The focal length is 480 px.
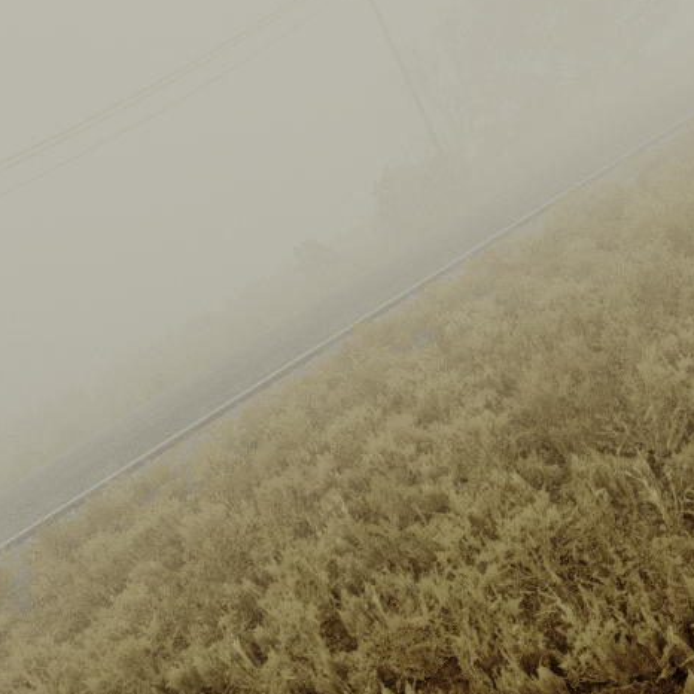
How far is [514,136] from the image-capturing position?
31394mm

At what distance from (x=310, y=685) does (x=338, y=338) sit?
29.1ft

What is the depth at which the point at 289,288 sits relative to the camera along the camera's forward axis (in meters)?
29.5

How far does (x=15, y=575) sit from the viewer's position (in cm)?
796

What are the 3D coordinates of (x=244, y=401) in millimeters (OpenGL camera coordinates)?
(-2332, -1290, -10878)

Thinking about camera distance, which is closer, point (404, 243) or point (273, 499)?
point (273, 499)

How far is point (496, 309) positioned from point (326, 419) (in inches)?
129

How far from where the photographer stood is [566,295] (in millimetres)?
6369

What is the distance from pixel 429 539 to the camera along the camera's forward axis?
11.9 feet

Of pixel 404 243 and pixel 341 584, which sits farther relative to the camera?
pixel 404 243

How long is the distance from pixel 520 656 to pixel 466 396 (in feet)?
10.6

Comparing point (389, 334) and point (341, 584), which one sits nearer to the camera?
point (341, 584)

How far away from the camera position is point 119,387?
2647cm

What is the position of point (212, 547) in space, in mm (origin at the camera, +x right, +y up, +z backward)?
(-1325, -1983, -4527)

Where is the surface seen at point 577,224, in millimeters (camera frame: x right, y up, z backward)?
(4356, 2272, -9238)

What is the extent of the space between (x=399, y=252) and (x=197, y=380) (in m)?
9.69

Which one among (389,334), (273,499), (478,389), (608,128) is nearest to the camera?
(273,499)

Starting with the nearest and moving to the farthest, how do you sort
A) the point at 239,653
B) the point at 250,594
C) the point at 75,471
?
the point at 239,653, the point at 250,594, the point at 75,471

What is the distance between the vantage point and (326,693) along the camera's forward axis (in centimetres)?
278

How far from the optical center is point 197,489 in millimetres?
6893

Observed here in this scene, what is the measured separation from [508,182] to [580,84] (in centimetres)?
1270

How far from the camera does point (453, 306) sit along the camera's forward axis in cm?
923

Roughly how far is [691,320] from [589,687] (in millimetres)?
3426
